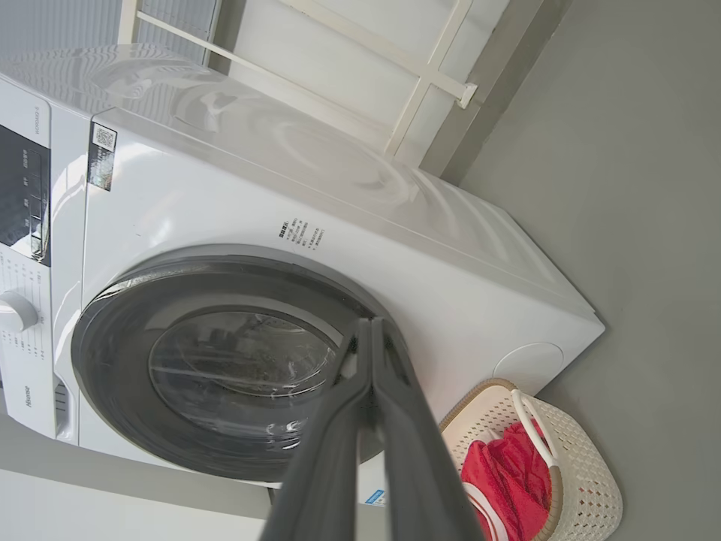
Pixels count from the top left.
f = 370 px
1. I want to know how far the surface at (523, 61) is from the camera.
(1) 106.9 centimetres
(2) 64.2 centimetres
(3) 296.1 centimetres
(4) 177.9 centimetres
1
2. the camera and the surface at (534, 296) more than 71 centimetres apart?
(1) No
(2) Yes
1
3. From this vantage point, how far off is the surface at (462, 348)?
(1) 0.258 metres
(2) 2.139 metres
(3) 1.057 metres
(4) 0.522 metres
4
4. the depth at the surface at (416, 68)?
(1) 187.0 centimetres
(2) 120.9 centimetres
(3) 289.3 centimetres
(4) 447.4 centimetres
2
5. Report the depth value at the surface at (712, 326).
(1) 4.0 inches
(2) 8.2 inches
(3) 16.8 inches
3
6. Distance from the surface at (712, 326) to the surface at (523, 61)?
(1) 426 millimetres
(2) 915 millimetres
2
